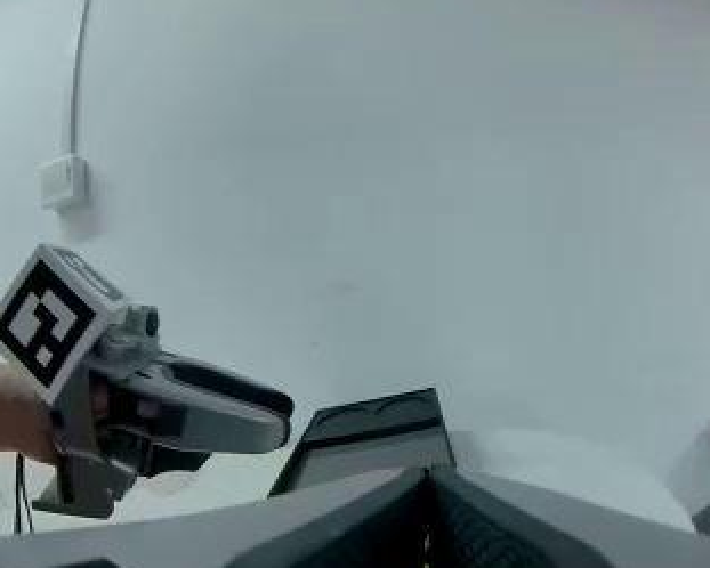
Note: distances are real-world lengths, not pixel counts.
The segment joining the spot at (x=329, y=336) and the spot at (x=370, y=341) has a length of 8 cm.
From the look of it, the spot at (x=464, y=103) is 64 cm from the camera.
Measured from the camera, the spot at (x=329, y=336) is 64 cm away.
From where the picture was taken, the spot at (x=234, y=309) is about 64 cm away.
